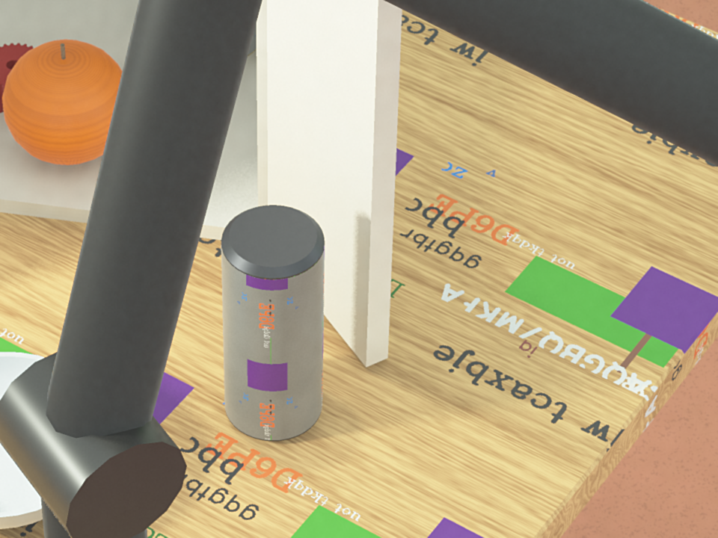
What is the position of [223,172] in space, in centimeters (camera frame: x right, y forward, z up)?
(-7.9, 162.4, 5.6)

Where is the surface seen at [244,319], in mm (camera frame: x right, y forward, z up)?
(-59, 1427, -26)

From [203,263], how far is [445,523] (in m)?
0.232

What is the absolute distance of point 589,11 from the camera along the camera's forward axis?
1122 mm

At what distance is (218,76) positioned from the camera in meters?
1.114

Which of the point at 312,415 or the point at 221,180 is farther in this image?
the point at 221,180

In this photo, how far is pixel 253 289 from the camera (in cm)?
140.7

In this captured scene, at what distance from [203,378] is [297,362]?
0.094 metres

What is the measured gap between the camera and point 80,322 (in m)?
1.196

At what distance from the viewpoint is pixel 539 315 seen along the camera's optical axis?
156.4 cm

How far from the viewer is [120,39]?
170.5 cm

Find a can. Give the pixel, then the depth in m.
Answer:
[273, 321], 1.422 m

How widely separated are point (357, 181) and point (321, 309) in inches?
2.74

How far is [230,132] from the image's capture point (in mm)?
1648

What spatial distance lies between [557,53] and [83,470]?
283 millimetres

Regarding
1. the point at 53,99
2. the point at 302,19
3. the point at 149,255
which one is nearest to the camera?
the point at 149,255

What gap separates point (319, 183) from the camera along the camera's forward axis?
1.492 meters

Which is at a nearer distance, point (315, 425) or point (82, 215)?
point (315, 425)
